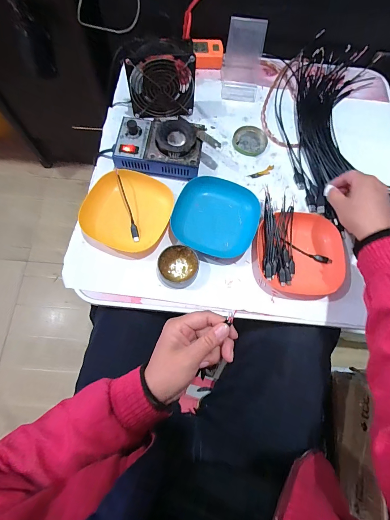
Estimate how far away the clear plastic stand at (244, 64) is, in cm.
56.3
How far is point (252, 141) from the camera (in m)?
0.550
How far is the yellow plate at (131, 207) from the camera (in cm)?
47.2
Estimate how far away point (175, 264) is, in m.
0.429
